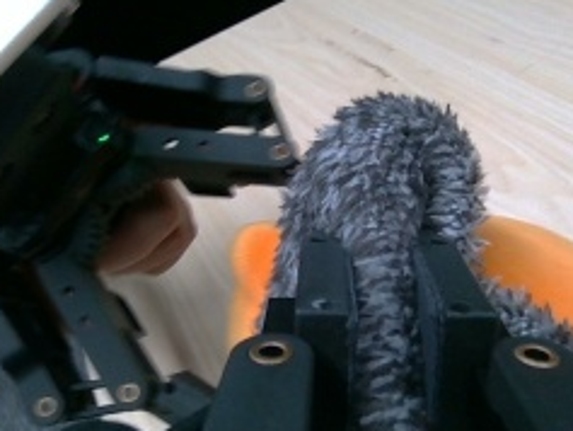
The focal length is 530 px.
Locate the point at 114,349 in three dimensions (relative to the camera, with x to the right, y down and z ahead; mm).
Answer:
(-45, 36, 142)

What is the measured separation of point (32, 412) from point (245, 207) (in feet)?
0.651

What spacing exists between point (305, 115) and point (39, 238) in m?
0.254

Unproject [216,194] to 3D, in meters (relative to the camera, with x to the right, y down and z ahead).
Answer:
(-0.023, -0.007, 0.180)

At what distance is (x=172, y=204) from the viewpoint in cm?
19.4

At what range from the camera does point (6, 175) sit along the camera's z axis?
149mm

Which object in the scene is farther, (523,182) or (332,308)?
(523,182)

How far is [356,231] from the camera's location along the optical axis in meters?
0.091

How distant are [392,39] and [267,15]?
5.94 inches

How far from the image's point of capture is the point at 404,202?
0.094m

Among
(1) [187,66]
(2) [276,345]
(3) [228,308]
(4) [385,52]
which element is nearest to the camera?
(2) [276,345]

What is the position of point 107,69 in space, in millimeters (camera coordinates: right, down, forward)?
(-54, -44, 164)

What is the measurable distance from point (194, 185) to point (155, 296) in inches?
5.42

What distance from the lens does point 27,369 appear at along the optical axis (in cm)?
14.1

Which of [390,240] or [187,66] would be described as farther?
[187,66]

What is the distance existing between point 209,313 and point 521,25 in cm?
30.9

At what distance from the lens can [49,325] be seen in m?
0.157

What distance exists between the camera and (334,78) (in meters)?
0.401

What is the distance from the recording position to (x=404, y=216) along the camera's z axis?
0.093 m

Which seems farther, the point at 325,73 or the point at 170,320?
the point at 325,73

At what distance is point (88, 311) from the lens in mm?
146

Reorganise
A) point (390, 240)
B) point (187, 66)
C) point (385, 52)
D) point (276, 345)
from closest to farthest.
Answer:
point (276, 345), point (390, 240), point (385, 52), point (187, 66)
